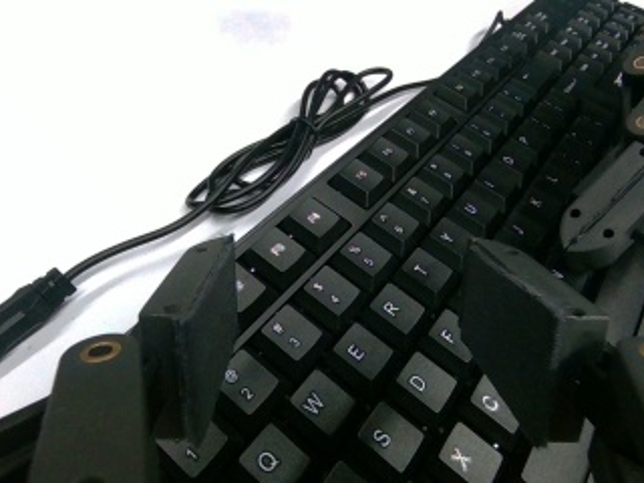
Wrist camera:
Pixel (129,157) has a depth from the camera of 190 mm.
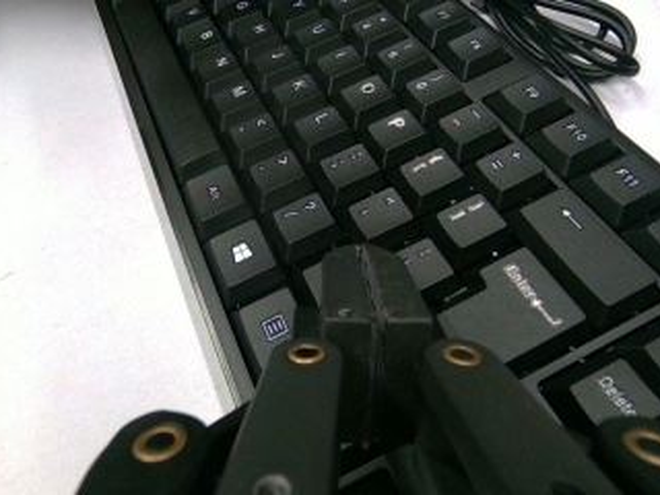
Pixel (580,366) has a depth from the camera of 101 mm.
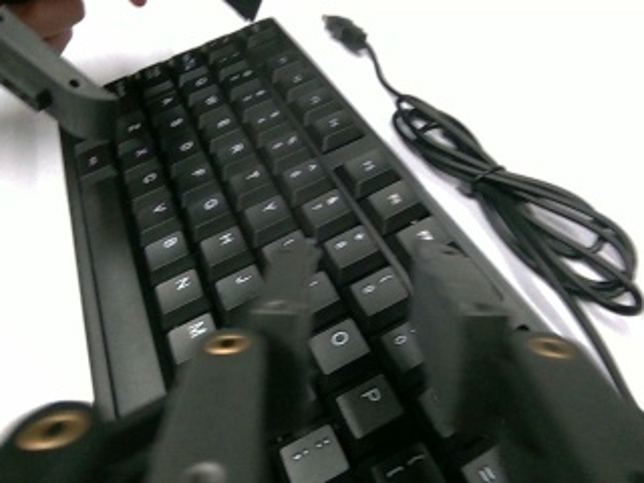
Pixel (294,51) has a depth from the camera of 221 mm.
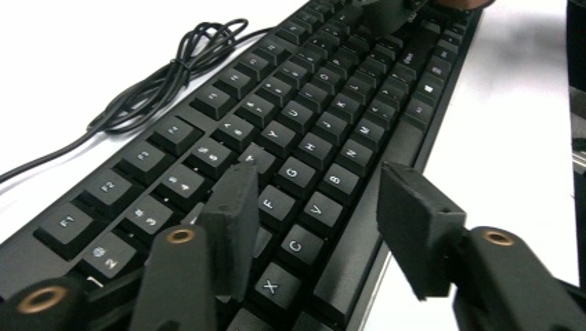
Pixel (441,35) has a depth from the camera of 240 mm.
